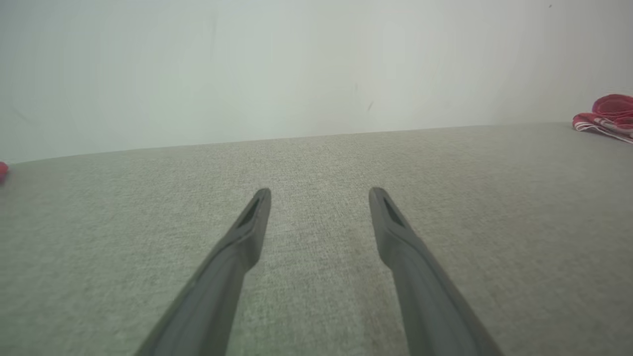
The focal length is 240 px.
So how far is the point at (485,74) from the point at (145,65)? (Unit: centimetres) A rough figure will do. 64 centimetres.
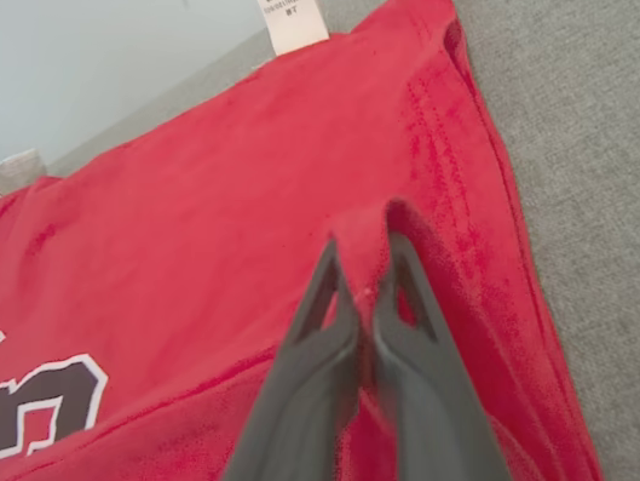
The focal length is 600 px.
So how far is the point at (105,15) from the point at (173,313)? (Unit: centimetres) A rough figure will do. 39 centimetres.
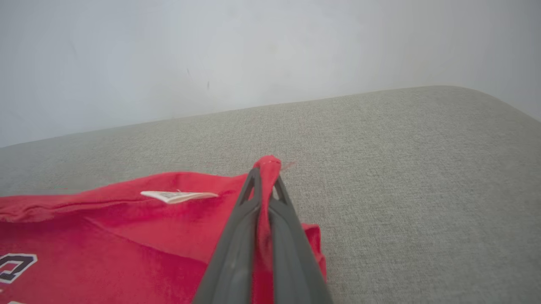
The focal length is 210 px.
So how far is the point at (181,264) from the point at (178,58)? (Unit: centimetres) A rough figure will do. 44 centimetres.
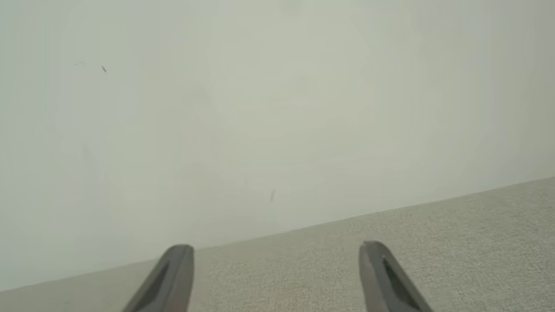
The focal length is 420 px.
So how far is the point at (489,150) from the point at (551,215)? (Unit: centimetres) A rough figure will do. 25 centimetres.
